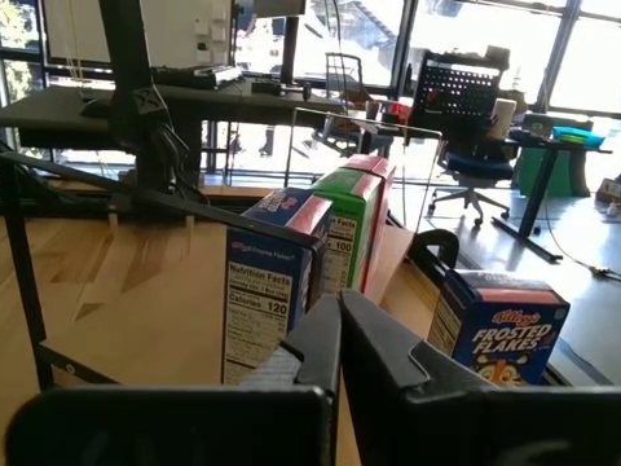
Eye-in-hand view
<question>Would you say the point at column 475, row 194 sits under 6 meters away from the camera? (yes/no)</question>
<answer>yes</answer>
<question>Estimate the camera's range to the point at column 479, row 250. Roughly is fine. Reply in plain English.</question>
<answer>The distance between the lens and the point at column 479, row 250 is 293 centimeters.</answer>
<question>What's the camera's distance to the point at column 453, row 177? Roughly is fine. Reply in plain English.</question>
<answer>Measured from the camera, the point at column 453, row 177 is 335 centimeters away.</answer>
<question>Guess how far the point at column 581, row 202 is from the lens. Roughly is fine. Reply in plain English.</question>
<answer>The point at column 581, row 202 lies at roughly 390 centimeters from the camera.</answer>
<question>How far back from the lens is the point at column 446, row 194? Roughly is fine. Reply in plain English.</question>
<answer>The point at column 446, row 194 appears at a camera distance of 354 centimeters.</answer>
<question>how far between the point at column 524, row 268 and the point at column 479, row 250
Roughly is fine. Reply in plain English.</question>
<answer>The point at column 524, row 268 and the point at column 479, row 250 are 31 centimeters apart.</answer>
